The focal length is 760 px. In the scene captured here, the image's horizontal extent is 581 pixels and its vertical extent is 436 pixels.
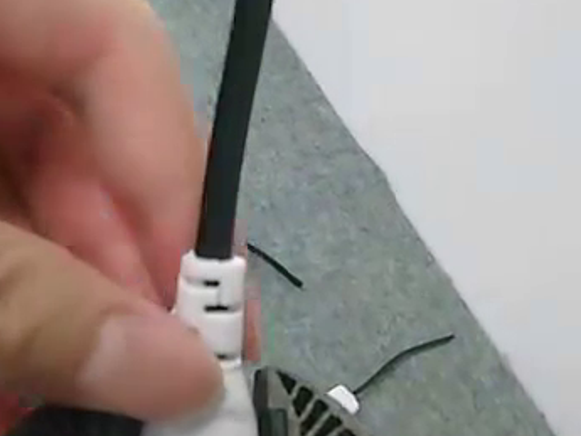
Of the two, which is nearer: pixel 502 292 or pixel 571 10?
pixel 571 10

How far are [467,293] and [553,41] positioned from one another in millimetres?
196

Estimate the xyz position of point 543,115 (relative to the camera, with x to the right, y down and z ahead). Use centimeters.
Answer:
(17.1, -6.9, 52.9)

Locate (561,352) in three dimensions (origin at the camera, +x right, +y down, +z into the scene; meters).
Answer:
(0.192, 0.096, 0.548)

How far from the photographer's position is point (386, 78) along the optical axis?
620mm

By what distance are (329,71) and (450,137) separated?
0.439 ft

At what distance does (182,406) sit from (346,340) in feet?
1.35

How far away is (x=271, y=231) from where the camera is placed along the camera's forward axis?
53.8 centimetres

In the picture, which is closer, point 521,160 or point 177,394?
point 177,394

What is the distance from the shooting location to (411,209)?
0.62 metres

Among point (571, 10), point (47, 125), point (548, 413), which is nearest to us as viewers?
point (47, 125)

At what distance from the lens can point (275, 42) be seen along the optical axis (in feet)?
2.20

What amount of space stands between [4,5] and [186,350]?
55 millimetres

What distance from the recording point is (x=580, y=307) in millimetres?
532

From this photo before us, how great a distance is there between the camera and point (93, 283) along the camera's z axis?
98 mm

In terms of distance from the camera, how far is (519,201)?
0.55m

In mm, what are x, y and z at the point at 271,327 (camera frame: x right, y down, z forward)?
(-12, 71, 489)

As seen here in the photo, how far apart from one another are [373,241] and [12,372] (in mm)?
499

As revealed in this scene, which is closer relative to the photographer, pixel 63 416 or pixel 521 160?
pixel 63 416

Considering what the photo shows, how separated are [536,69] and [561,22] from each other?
0.110 feet

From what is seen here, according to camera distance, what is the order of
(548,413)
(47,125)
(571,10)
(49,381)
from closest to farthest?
(49,381) < (47,125) < (571,10) < (548,413)

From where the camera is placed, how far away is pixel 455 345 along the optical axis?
0.56 metres

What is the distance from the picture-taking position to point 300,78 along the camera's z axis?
0.66 metres
